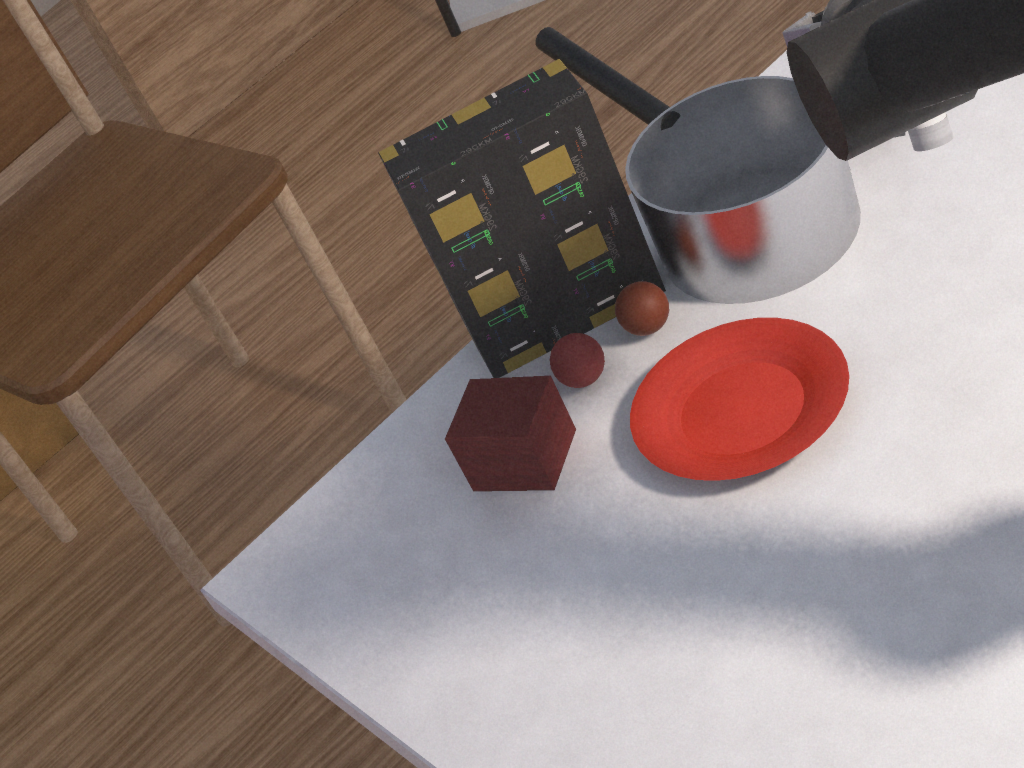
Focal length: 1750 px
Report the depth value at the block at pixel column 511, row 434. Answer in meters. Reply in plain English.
The distance between the lens and the block at pixel column 511, row 434 is 1.27m.
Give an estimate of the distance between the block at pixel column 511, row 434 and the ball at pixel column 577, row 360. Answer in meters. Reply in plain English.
The vector from the block at pixel column 511, row 434 to the ball at pixel column 577, row 360 has a length of 0.10m.
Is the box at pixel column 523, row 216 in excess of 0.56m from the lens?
Yep.
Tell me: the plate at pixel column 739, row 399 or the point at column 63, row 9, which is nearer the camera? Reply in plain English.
Between the plate at pixel column 739, row 399 and the point at column 63, row 9, the one closer to the camera is the plate at pixel column 739, row 399.
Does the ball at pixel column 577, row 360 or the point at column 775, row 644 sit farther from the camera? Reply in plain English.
Of the pair the ball at pixel column 577, row 360 and the point at column 775, row 644, the one farther out is the ball at pixel column 577, row 360.
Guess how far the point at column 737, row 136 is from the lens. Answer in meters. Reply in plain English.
From the lens, the point at column 737, row 136 is about 1.46m away.
